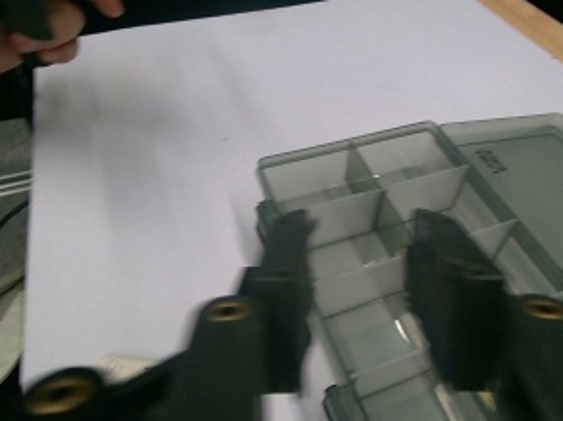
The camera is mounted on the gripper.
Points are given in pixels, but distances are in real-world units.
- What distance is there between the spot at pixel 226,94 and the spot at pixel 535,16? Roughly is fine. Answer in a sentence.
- Taking depth into account, the spot at pixel 226,94 and the spot at pixel 535,16 are 42 cm apart.
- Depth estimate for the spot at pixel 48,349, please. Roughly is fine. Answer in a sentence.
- The distance between the lens and the spot at pixel 48,349 is 24 cm.
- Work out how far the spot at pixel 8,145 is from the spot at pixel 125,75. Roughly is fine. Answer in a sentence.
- distance from the spot at pixel 8,145 to the spot at pixel 125,75 is roughly 128 cm
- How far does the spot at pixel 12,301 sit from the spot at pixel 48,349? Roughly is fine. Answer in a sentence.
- A string stretched from the spot at pixel 48,349 to the spot at pixel 12,301 would measure 16 cm.
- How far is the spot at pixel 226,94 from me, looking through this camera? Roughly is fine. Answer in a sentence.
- From where the picture was taken, the spot at pixel 226,94 is about 38 cm away.
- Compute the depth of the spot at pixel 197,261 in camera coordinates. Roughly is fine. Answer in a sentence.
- The distance from the camera to the spot at pixel 197,261 is 27 cm.
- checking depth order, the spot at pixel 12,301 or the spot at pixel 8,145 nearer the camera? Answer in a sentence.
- For the spot at pixel 12,301 versus the spot at pixel 8,145, closer to the camera is the spot at pixel 12,301.
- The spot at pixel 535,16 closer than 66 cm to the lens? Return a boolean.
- True
